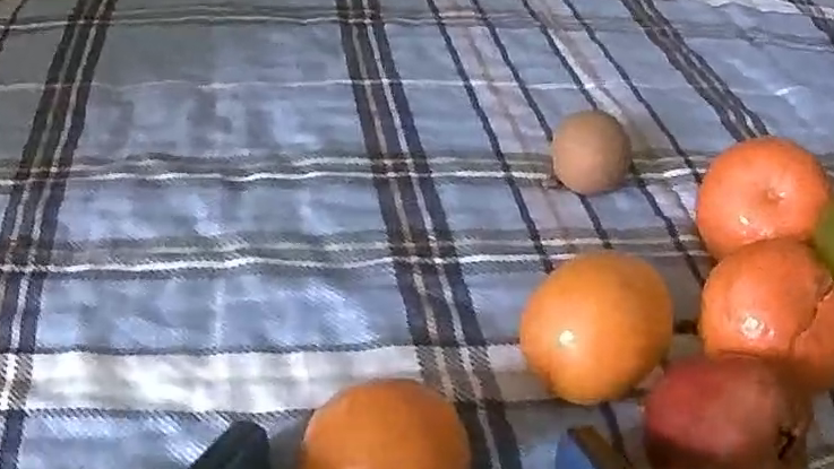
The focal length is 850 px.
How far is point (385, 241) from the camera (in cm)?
22.2
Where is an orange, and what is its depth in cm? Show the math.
Position in the image: (384, 463)
Opposite edges: (297, 465), (470, 465)
Apparent span = 470 - 297 = 173 px
Actual span ≈ 3.1 cm
Distance = focal length · actual span / apparent span = 850 · 3.1 / 173 = 15.2 cm
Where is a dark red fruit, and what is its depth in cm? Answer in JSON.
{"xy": [727, 425], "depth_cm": 15.1}
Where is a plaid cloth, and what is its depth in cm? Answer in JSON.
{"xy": [76, 171], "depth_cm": 23.4}
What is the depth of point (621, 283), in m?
0.179
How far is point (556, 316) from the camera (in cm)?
17.6
